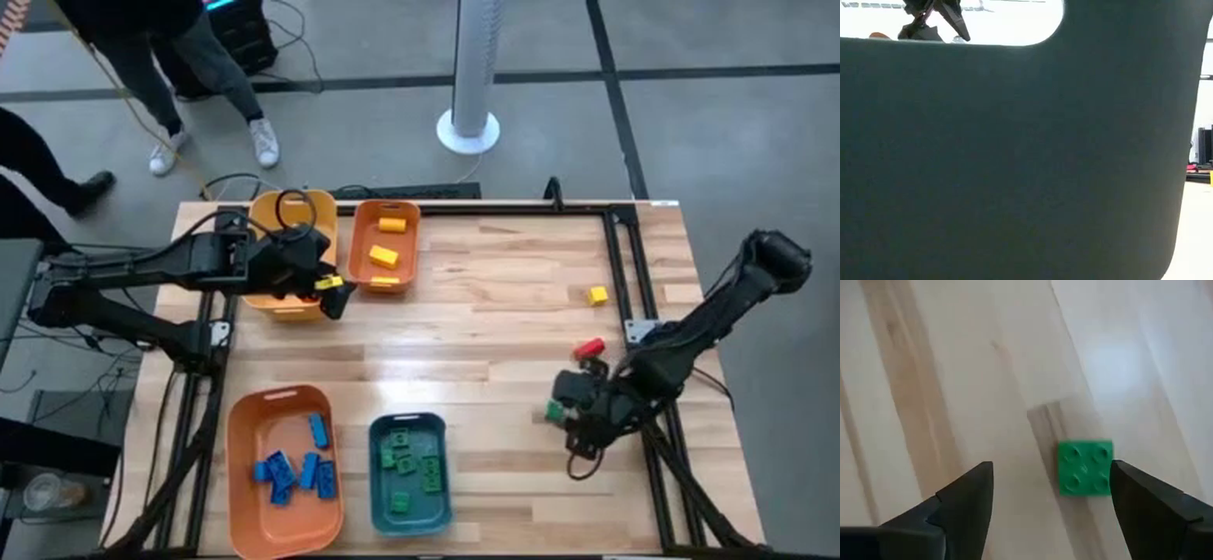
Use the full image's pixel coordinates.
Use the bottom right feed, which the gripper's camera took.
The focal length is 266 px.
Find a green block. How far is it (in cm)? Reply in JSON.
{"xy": [1085, 468], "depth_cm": 15.8}
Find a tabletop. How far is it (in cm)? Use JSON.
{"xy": [923, 378], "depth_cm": 19.4}
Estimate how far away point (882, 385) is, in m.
0.200
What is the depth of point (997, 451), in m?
0.183
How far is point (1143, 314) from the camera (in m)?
0.166
